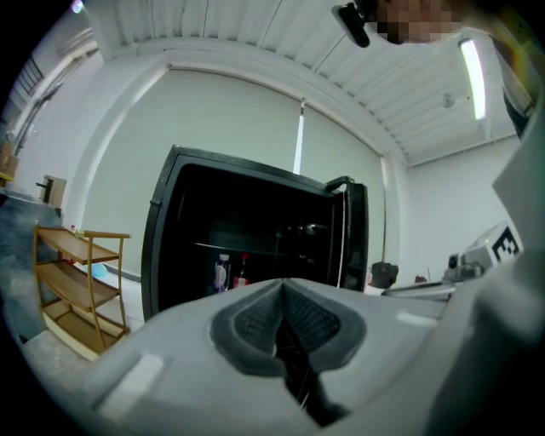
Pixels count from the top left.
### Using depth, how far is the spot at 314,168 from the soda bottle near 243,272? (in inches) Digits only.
45.5

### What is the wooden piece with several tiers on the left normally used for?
Holding or storing things

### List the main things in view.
Gripper, open black cabinet or fridge, bottles, tiered wooden shelf, blinds, ceiling light, part of a person

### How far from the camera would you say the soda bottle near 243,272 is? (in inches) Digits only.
16.7

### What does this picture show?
A wide-angle view from a robot's gripper shows a room with a white ceiling, where an open black cabinet or fridge stands in front of pale blinds.

